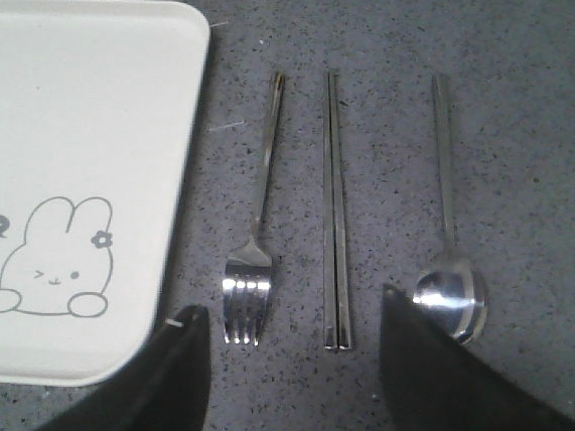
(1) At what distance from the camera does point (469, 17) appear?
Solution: ~14 in
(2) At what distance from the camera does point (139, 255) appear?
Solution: ~11 in
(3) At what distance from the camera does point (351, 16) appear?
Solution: ~14 in
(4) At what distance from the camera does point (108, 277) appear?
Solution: ~11 in
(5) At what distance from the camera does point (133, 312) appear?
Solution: ~10 in
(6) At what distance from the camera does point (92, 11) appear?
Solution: ~14 in
